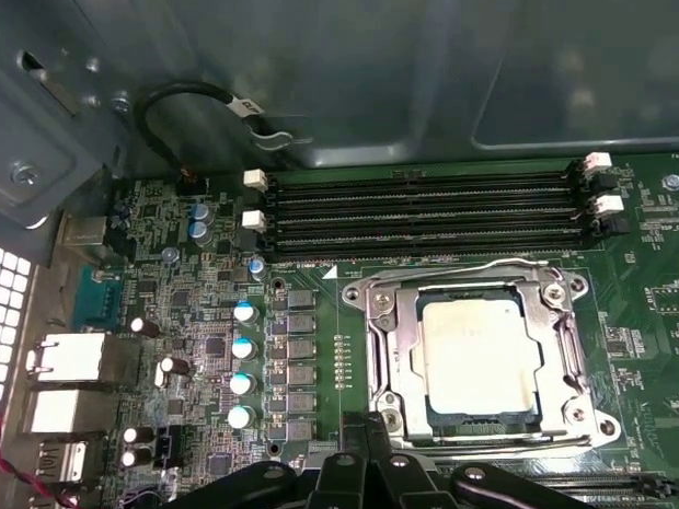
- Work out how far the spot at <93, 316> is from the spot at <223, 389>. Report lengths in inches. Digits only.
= 2.5
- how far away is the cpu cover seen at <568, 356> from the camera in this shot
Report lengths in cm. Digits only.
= 16.6
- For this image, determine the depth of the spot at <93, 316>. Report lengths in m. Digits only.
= 0.179
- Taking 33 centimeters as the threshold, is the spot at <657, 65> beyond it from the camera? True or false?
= False.
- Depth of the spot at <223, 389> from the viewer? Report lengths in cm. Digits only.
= 17.3
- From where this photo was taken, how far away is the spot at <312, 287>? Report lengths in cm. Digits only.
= 18.7
